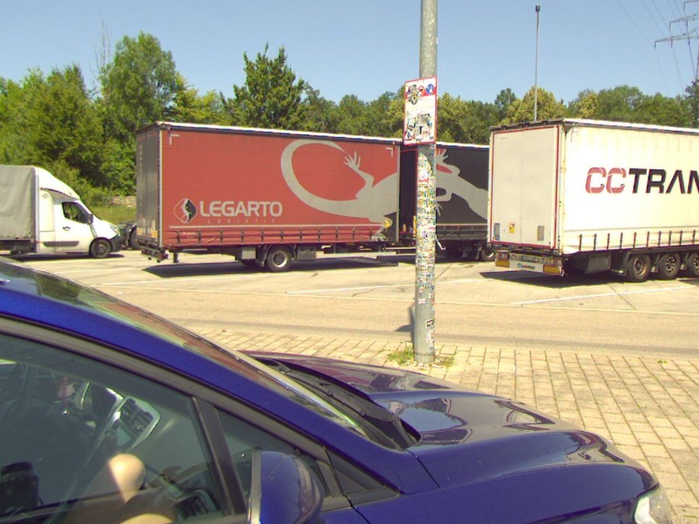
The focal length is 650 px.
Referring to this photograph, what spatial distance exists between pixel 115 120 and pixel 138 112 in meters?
1.85

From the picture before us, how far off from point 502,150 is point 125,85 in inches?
1163

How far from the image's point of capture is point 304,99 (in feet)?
155

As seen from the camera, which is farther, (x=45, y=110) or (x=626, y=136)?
(x=45, y=110)

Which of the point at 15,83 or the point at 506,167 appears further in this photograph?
the point at 15,83

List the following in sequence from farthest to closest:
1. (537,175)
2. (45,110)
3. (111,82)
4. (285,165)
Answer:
(111,82), (45,110), (285,165), (537,175)

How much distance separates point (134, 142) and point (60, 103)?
825 inches

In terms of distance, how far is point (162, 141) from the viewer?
56.2ft

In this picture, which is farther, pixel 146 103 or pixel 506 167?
pixel 146 103

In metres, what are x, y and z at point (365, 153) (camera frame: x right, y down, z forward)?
(0.49, -3.30, 20.45)

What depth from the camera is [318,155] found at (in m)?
19.5

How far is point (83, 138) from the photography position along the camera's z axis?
120 feet

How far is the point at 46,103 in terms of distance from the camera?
36649mm

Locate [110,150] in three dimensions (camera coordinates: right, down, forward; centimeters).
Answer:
(-1416, -638, 3821)

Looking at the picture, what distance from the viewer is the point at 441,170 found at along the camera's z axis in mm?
22038

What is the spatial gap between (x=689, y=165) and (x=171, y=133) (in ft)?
44.0

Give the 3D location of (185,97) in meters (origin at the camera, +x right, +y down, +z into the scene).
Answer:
(-10.73, -10.30, 42.01)

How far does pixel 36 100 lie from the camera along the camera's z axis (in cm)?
3673

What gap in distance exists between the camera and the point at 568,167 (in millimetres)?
15961

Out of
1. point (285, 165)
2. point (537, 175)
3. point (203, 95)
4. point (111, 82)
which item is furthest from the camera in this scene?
point (203, 95)

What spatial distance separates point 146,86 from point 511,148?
33101 mm

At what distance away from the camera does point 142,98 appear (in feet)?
132

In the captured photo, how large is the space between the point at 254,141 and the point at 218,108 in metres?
27.7
